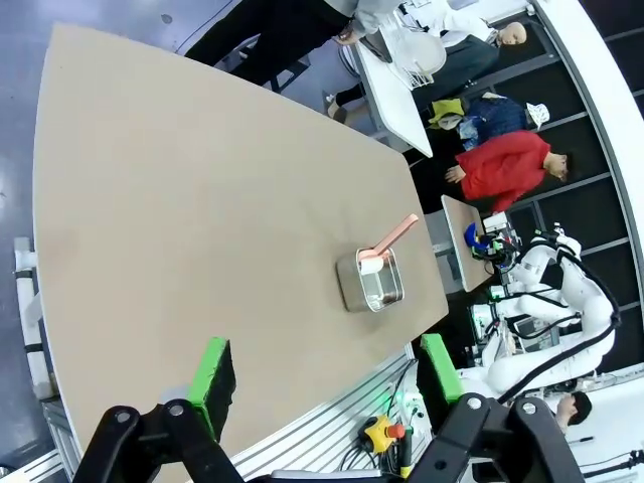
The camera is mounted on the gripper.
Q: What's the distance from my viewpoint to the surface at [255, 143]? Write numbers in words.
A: Sixty centimetres
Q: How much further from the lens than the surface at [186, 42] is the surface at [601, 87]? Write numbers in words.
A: One hundred twenty-nine centimetres
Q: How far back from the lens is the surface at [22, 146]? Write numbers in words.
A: Eighty-four centimetres
